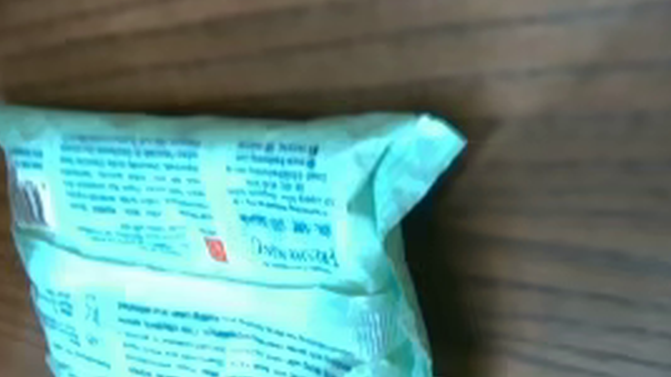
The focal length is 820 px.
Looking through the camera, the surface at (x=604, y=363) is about 152 mm away.
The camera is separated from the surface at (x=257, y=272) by 152 mm.
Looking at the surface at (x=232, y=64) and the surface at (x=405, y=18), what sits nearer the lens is the surface at (x=405, y=18).
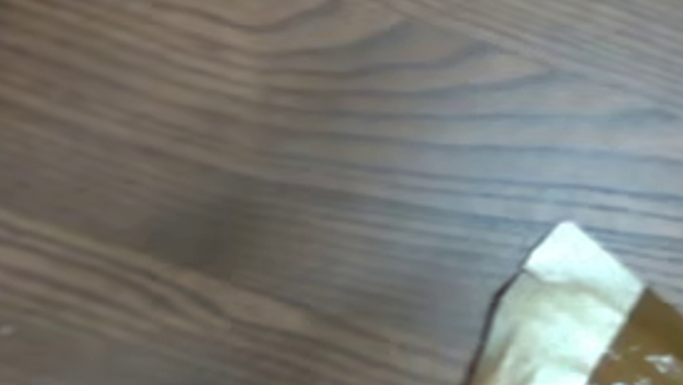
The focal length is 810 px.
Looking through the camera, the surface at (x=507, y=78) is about 327 mm away.
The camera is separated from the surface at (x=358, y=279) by 325 mm.
